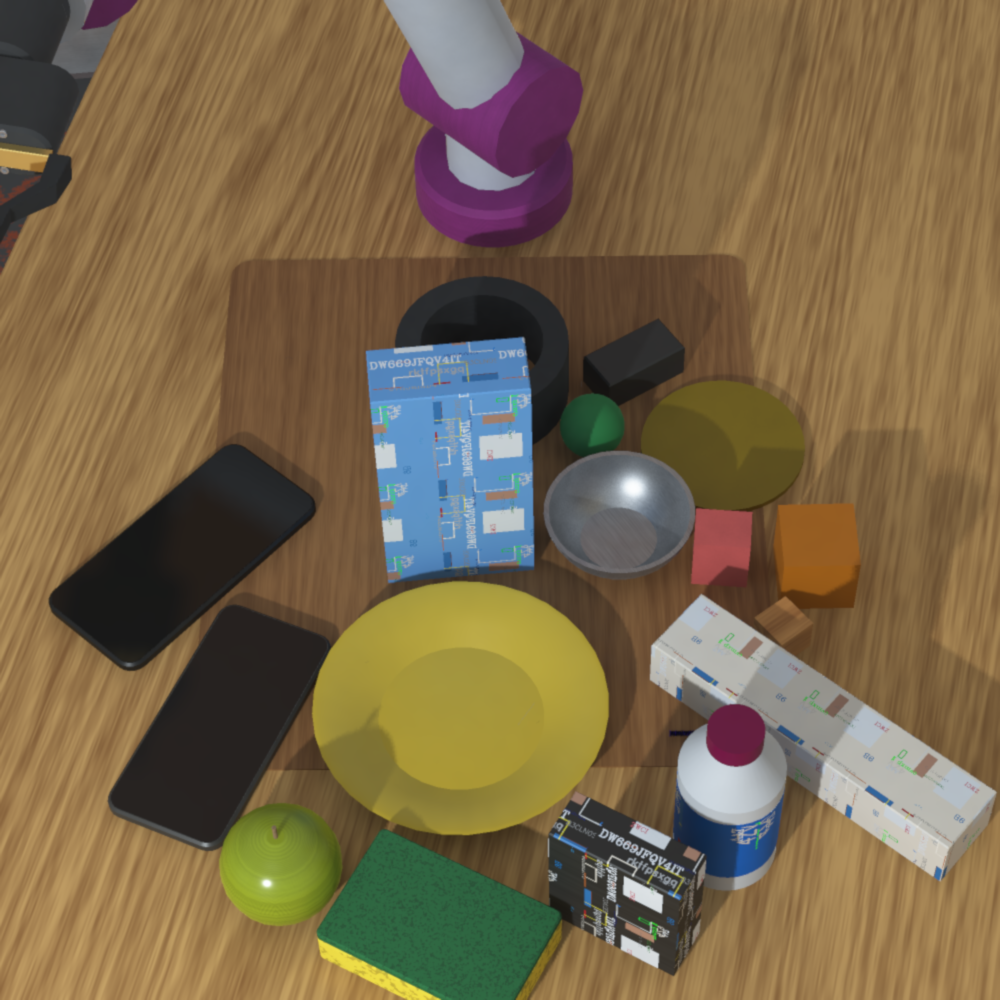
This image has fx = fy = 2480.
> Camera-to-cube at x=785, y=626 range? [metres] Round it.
about 1.4 meters
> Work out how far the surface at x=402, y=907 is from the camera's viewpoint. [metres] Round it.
about 1.3 meters
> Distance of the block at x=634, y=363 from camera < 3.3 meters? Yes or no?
yes
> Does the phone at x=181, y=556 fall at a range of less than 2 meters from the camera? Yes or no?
yes
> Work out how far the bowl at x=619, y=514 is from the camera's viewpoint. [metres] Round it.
about 1.5 meters
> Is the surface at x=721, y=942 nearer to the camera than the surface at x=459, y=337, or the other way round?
the surface at x=721, y=942
